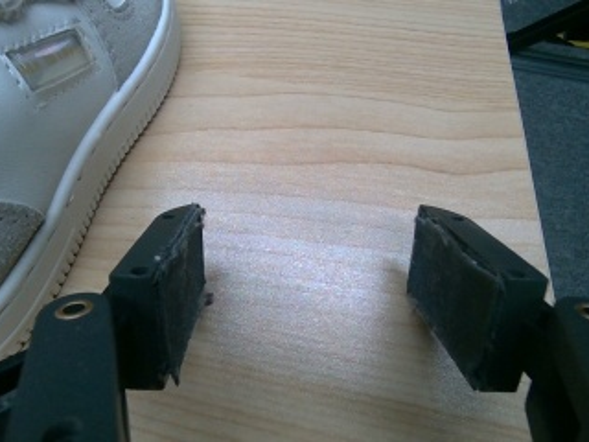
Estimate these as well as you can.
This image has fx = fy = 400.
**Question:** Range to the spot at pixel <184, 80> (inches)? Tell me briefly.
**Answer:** Approximately 5.7 inches.

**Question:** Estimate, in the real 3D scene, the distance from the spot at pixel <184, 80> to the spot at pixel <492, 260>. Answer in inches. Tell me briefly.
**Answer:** approx 4.8 inches

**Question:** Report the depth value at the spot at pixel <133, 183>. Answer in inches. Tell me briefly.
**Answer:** The camera is 4.8 inches from the spot at pixel <133, 183>.

